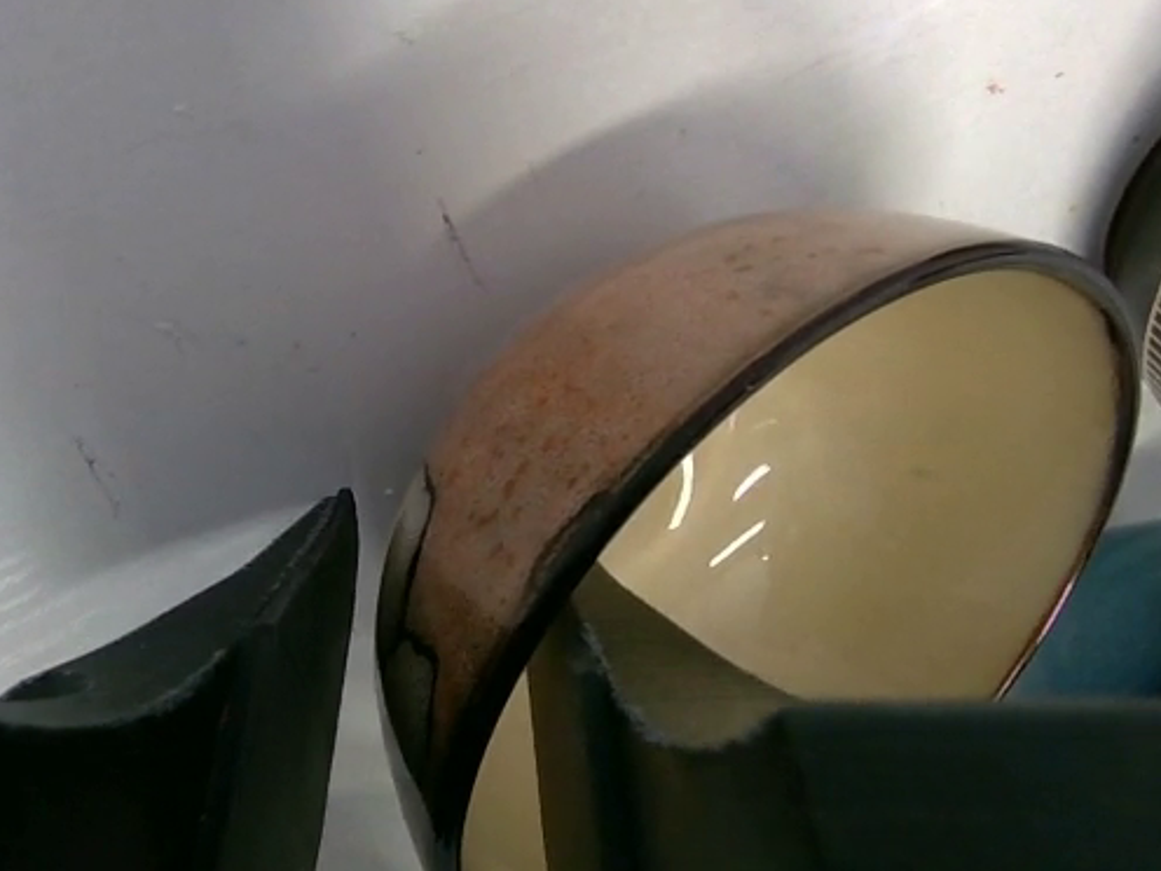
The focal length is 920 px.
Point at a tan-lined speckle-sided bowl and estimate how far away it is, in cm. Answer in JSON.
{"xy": [834, 431], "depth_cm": 17.6}
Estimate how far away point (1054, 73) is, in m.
0.195
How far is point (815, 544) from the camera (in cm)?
18.5
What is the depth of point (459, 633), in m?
0.103
